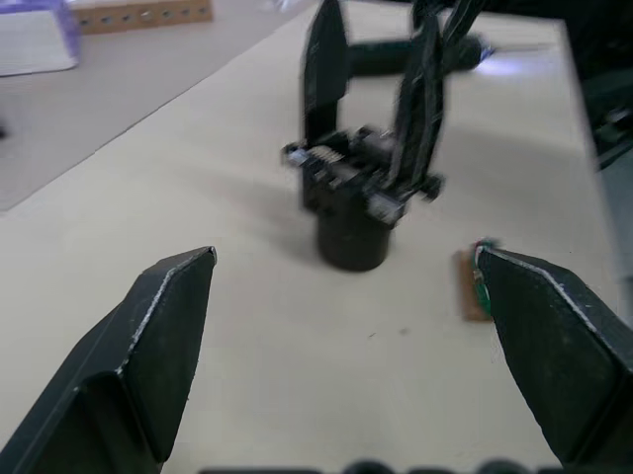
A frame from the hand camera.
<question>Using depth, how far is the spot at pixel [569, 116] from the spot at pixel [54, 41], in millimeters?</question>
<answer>529 millimeters</answer>
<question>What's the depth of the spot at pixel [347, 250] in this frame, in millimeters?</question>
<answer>218 millimeters</answer>
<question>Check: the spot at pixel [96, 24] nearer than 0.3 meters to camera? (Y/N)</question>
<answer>N</answer>
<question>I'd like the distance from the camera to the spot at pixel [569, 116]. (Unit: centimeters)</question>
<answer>37.0 centimeters</answer>
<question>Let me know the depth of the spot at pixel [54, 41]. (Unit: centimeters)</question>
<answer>40.7 centimeters</answer>
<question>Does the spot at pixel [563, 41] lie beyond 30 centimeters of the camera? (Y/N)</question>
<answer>Y</answer>
